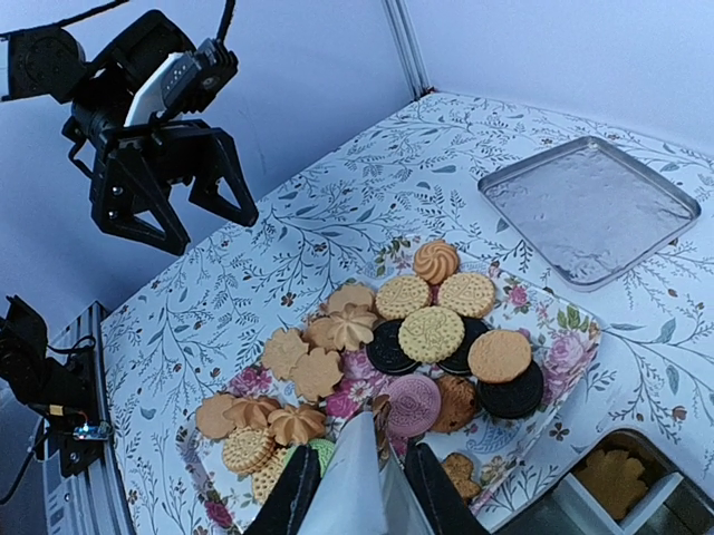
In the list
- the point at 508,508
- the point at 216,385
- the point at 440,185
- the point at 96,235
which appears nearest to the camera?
the point at 508,508

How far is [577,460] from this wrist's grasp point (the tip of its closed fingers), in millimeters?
122

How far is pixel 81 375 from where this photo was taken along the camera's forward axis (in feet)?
1.29

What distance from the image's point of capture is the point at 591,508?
0.425 feet

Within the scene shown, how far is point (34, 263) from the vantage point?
0.45 metres

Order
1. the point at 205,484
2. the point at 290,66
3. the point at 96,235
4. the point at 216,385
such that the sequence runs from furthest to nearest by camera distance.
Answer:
the point at 290,66, the point at 96,235, the point at 216,385, the point at 205,484

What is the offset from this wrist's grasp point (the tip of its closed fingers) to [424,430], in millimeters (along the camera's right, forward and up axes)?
(41, 134, -54)

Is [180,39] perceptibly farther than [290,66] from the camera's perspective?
No

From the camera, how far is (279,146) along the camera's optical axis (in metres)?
0.62

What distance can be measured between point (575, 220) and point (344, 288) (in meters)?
0.23

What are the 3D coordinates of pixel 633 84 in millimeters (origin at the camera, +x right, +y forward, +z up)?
(360, 369, 238)

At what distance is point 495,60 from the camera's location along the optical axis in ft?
1.75

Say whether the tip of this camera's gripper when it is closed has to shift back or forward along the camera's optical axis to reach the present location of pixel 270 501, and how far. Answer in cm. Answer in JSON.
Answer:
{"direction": "back", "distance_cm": 2.7}

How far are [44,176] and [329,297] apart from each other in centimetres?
47.2

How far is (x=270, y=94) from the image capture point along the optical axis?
56.9cm

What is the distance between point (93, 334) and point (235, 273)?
26.6 centimetres

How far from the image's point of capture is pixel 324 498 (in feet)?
0.21

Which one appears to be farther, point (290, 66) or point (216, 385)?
point (290, 66)

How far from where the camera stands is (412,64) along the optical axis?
67.6 centimetres

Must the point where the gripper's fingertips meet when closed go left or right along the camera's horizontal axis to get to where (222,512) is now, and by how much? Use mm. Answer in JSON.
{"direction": "left", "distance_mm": 101}

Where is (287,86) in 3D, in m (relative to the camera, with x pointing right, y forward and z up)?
(-0.118, 0.578, 0.298)

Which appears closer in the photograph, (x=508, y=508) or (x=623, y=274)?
(x=508, y=508)

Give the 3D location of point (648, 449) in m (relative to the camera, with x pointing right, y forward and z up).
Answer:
(0.149, 0.140, -0.095)

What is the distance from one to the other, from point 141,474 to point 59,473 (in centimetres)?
14.3

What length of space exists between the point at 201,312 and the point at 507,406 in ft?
1.11

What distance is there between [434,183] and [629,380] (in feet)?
1.02

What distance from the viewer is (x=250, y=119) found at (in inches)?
22.42
